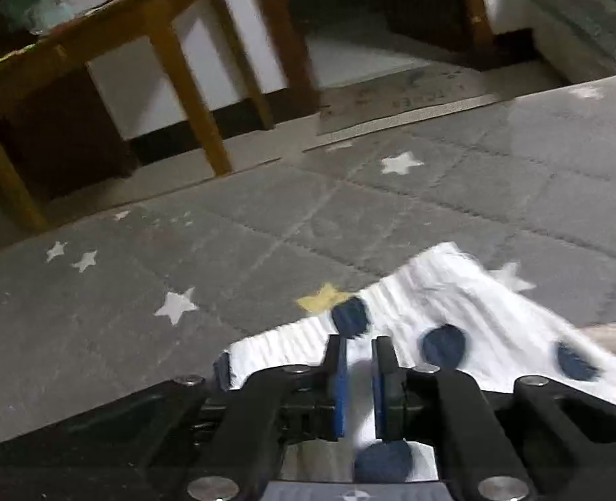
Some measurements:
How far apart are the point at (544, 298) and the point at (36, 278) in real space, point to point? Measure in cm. about 33.7 cm
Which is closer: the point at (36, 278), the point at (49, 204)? the point at (36, 278)
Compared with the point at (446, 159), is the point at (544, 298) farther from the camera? no
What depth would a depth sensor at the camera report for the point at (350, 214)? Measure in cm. about 26.6 cm
